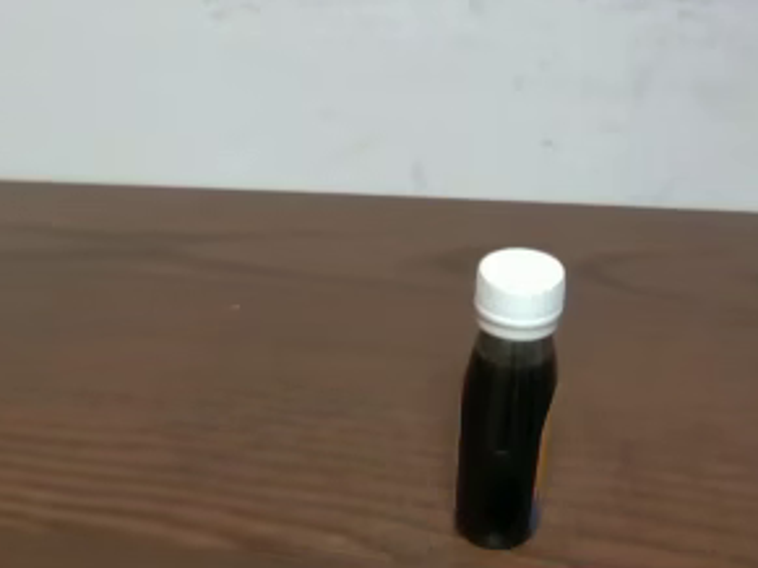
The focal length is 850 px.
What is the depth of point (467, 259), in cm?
53.7
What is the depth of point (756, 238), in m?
0.56
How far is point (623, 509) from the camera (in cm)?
34.9
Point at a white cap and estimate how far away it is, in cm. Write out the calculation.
Location: (522, 274)
Edges: (519, 248), (519, 340)
Size in the image = 340 − 248 = 92 px
Actual size ≈ 3.2 cm
Depth = focal length × actual size / size in the image = 850 × 3.2 / 92 = 29.6 cm
